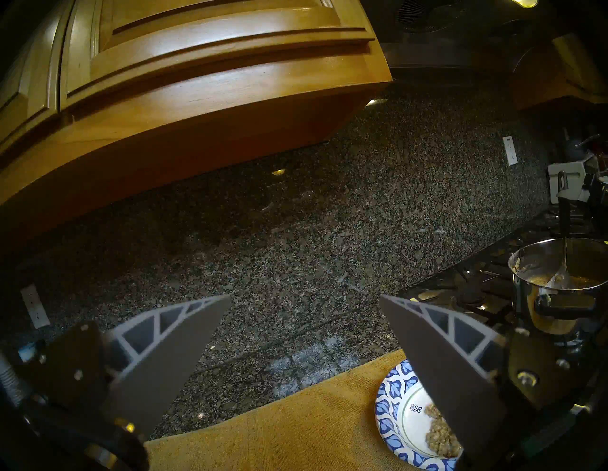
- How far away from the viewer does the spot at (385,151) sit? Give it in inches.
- Roughly 24.3 inches.
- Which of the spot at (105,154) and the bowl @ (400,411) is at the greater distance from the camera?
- The bowl @ (400,411).
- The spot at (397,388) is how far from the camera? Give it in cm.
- Roughly 29.9 centimeters.
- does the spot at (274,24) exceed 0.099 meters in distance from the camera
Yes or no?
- Yes.
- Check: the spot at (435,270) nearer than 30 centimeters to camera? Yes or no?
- No.
